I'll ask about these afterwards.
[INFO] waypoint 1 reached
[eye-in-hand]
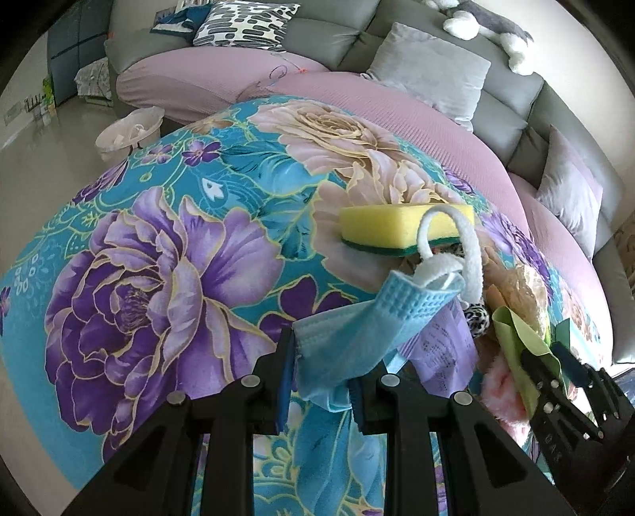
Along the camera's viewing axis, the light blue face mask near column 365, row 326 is 81 mm out.
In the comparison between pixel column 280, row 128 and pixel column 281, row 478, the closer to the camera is pixel column 281, row 478.
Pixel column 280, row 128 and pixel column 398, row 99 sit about 468 mm from each other.
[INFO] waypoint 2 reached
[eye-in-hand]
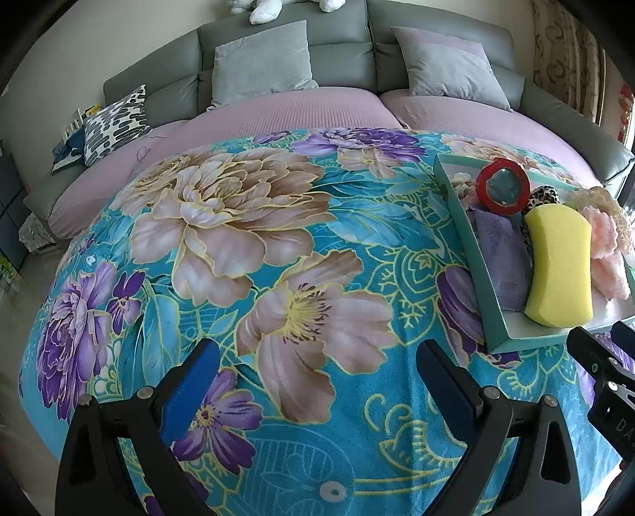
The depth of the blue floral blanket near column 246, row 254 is 218 mm.
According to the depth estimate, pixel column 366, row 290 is 181 mm from the camera.
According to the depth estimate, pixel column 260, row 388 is 141 mm from the camera.
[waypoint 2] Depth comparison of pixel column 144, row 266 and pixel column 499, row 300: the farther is pixel column 144, row 266.
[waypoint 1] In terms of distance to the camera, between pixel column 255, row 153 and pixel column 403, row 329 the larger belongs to pixel column 255, row 153.
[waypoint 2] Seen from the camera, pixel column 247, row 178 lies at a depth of 298 mm.
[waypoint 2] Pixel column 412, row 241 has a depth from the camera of 204 mm.
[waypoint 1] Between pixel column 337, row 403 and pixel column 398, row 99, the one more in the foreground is pixel column 337, row 403.
